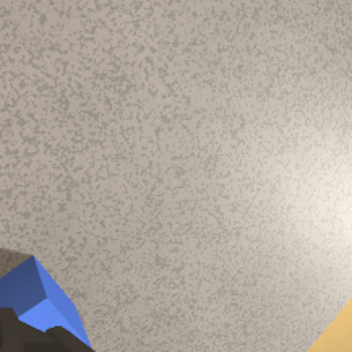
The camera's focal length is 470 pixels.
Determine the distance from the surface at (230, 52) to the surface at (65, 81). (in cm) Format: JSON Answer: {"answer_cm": 10.5}
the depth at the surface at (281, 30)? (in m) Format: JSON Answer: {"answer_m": 0.299}
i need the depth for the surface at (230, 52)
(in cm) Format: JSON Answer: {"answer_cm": 28.7}
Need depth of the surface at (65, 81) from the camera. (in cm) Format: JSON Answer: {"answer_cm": 24.8}
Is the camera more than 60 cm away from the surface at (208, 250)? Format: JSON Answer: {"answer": false}
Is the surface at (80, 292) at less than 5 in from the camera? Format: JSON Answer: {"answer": false}
